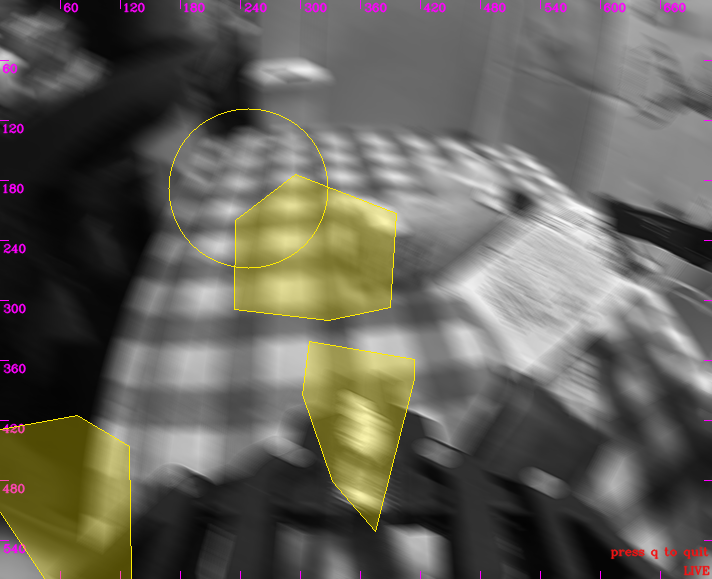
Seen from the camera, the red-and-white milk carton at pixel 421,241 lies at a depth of 226 millimeters.
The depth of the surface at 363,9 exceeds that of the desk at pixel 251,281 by 596 millimeters.
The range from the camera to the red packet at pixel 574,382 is 161 millimeters.
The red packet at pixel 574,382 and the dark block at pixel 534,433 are 51 millimeters apart.
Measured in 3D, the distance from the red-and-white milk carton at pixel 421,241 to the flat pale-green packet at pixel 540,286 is 84 millimeters.
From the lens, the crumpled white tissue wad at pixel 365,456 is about 93 millimeters away.
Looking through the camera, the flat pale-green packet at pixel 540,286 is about 200 millimeters away.
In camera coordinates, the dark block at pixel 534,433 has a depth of 133 millimeters.
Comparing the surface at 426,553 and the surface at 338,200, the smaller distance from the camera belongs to the surface at 426,553.
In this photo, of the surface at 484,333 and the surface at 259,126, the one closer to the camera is the surface at 484,333.
